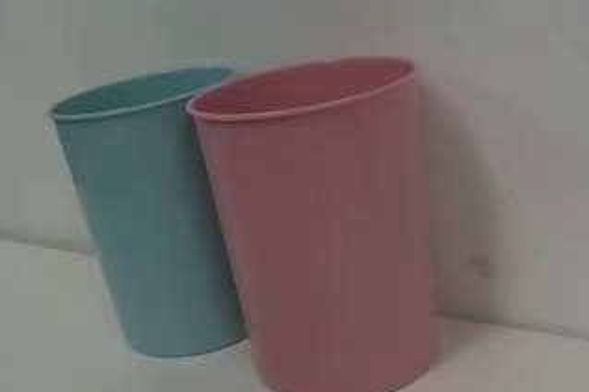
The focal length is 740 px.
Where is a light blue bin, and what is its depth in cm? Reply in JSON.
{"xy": [151, 212], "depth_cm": 58.1}
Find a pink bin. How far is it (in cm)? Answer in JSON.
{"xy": [324, 229], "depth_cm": 47.6}
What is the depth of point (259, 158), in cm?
46.3
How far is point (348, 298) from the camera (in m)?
0.502
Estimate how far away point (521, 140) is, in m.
0.525
